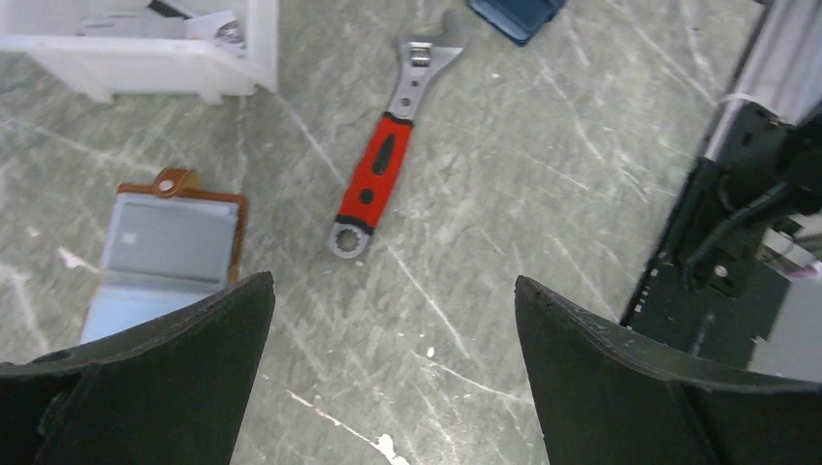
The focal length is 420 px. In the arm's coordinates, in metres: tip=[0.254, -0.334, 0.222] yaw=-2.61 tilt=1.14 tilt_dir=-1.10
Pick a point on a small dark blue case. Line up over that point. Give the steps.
Small dark blue case: at (515, 23)
Where the gripper would land: (372, 317)
Error right in the picture ≈ 0.126 m
Error up in the picture ≈ 0.277 m
Picture right, in the arm's axes = (cos(yaw), sin(yaw)) = (cos(-2.61), sin(-2.61)) = (-0.862, -0.507)
Picture up, in the arm's axes = (-sin(yaw), cos(yaw)) = (0.507, -0.862)
Move = error right × picture right + error up × picture up = 0.126 × (-0.862, -0.507) + 0.277 × (0.507, -0.862) = (0.032, -0.303) m
Target = tip + move = (0.254, -0.334) + (0.032, -0.303) = (0.286, -0.637) m
Length of the move = √(0.032² + (-0.303)²) = 0.305 m
Already lined up (within 0.02 m)? 0.305 ≥ 0.02, so no
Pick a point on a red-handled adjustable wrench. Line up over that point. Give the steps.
Red-handled adjustable wrench: at (426, 52)
Where the gripper would land: (372, 317)
Error right in the picture ≈ 0.041 m
Error up in the picture ≈ 0.240 m
Picture right, in the arm's axes = (cos(yaw), sin(yaw)) = (cos(-2.61), sin(-2.61)) = (-0.862, -0.507)
Picture up, in the arm's axes = (-sin(yaw), cos(yaw)) = (0.507, -0.862)
Move = error right × picture right + error up × picture up = 0.041 × (-0.862, -0.507) + 0.240 × (0.507, -0.862) = (0.086, -0.228) m
Target = tip + move = (0.254, -0.334) + (0.086, -0.228) = (0.340, -0.562) m
Length of the move = √(0.086² + (-0.228)²) = 0.244 m
Already lined up (within 0.02 m)? 0.244 ≥ 0.02, so no
